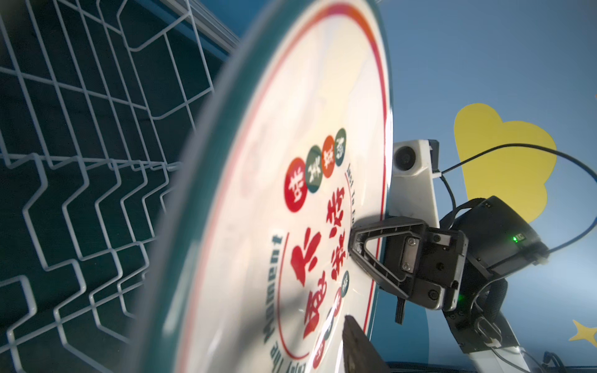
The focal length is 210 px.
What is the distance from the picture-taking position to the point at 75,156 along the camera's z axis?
23.3 cm

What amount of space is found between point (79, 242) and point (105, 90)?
7.39 inches

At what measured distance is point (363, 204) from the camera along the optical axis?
0.16 m

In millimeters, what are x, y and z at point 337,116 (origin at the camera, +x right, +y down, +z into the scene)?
(18, -34, 85)

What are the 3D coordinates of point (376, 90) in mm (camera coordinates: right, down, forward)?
(47, -62, 121)

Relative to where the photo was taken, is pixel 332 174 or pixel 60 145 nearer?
pixel 332 174

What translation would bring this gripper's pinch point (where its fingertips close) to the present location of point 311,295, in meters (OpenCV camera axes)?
(0.009, -0.010, 0.008)

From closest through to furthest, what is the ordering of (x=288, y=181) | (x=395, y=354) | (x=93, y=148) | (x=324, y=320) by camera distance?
(x=288, y=181) < (x=324, y=320) < (x=93, y=148) < (x=395, y=354)

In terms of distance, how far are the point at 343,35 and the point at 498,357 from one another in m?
0.34

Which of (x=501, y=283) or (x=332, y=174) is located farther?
(x=501, y=283)

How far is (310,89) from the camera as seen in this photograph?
0.197ft

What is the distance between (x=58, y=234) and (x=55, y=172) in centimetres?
6.1

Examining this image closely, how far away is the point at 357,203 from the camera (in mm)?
150

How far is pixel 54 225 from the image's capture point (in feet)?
0.68

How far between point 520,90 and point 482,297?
54.3cm

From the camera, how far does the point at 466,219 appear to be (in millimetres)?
241

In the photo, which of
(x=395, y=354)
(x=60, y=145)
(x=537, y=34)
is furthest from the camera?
(x=395, y=354)

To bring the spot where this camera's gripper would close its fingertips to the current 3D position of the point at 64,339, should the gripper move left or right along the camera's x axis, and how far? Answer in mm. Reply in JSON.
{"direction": "left", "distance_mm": 217}

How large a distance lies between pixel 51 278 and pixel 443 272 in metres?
0.36

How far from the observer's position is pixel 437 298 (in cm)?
17.1

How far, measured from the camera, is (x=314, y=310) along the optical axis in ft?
0.36

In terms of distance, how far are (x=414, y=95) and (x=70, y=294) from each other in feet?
2.45

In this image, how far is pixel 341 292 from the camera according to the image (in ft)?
0.48

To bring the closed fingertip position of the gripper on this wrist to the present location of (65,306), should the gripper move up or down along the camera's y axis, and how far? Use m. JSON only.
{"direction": "down", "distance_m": 0.040}

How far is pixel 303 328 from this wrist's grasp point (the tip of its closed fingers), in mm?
9

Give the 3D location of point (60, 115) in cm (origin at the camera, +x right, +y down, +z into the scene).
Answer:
(-25.8, -9.4, 23.0)

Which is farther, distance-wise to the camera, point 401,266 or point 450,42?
point 450,42
